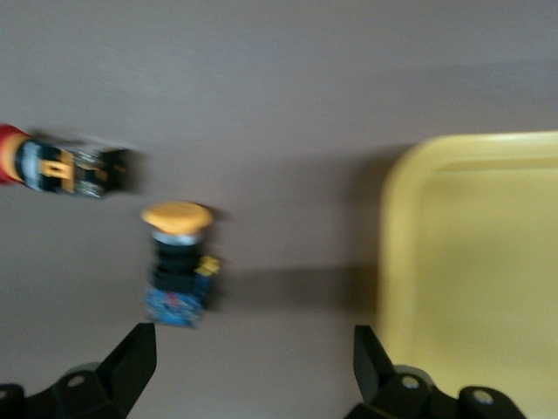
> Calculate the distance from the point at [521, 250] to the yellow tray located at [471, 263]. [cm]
I get 3.3 cm.
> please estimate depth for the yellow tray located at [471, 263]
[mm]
Estimated at 226 mm.
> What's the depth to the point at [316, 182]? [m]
Roughly 0.221 m from the viewpoint.
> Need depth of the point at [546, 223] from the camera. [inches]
8.5 in.
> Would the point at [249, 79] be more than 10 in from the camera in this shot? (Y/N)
N
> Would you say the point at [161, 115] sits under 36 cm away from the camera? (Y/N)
Y
